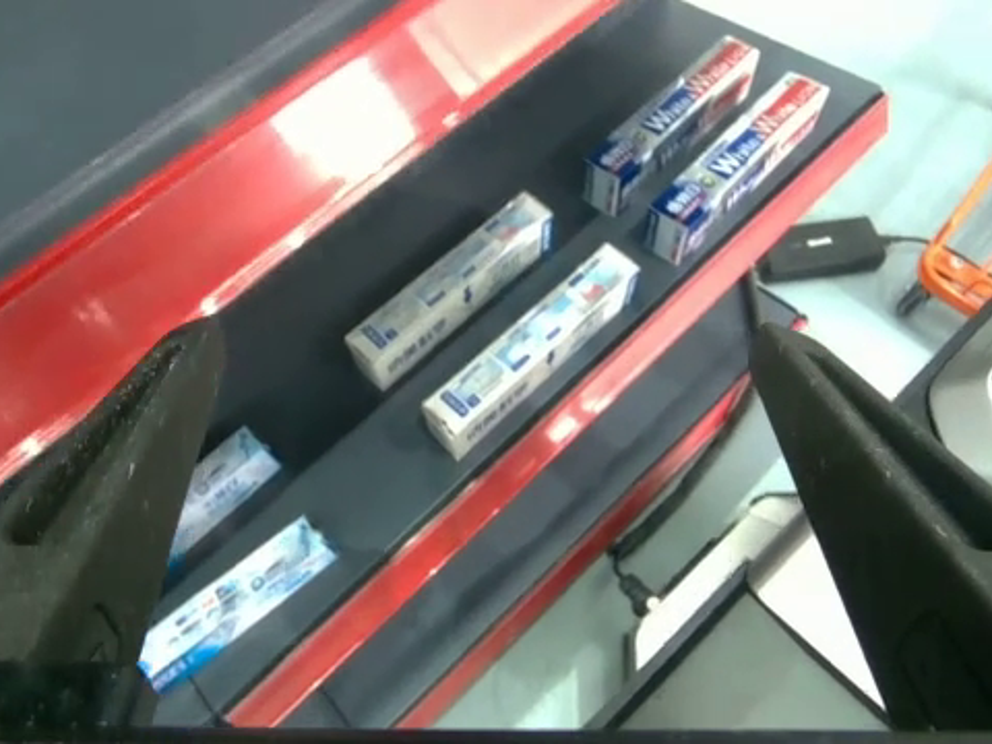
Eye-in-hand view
Q1. Measure longest side of the small boxes at column 536, row 346.
A) 11 cm
B) 23 cm
A1. B) 23 cm

Q2. Determine whether the small boxes at column 536, row 346 is wider than 9.7 cm.
A) Yes
B) No
A2. B) No

Q3. What is the depth value of the small boxes at column 536, row 346?
A) 120 cm
B) 56 cm
C) 255 cm
D) 26 cm
A3. B) 56 cm

